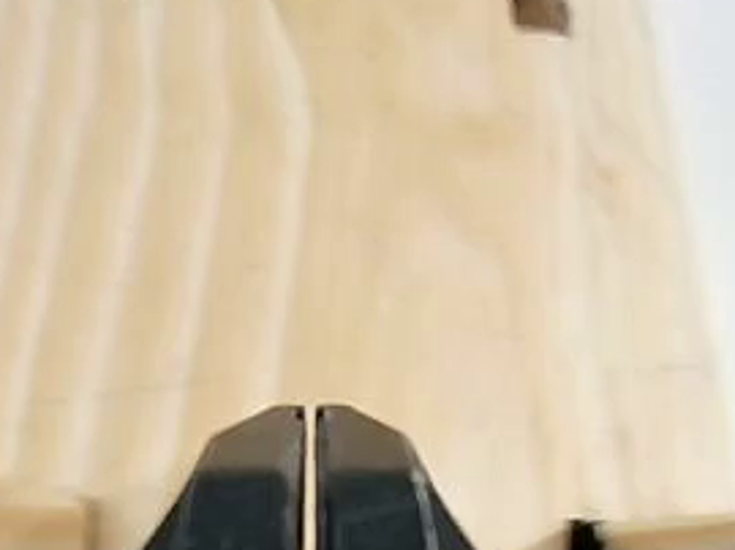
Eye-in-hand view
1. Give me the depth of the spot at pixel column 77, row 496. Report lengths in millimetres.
102 mm.
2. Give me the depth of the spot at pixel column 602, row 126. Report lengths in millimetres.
153 mm.
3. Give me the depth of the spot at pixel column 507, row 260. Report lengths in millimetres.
137 mm.
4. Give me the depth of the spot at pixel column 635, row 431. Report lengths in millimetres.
124 mm.
